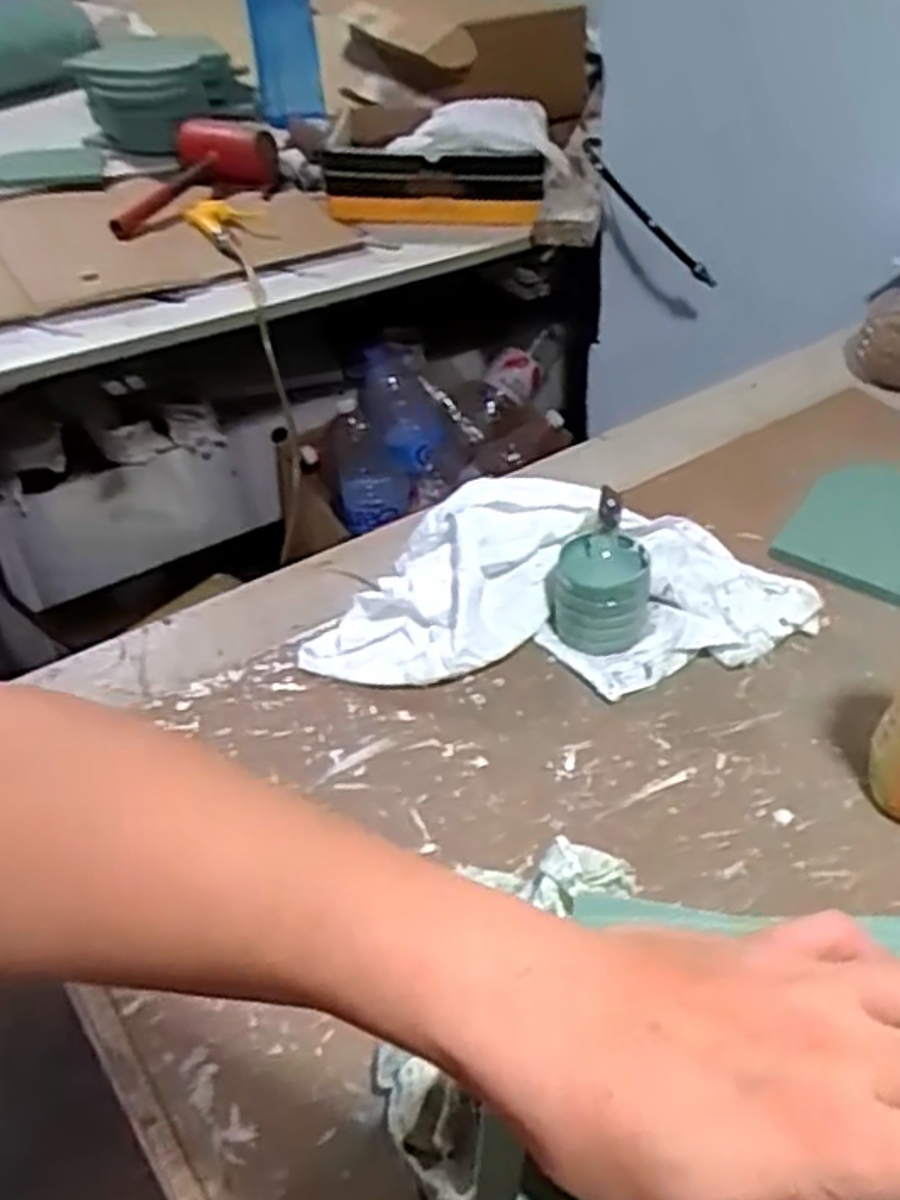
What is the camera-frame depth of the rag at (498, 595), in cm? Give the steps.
Opposite edges: (354, 595), (819, 625)
Real size across the view ≈ 34.0 cm
Size in pixels = √((819 − 354)² + (625 − 595)²) = 466 px
Focal length ≈ 980 px
Distance = focal length × real size ÷ size in pixels = 980 × 34.0 ÷ 466 = 71.5 cm
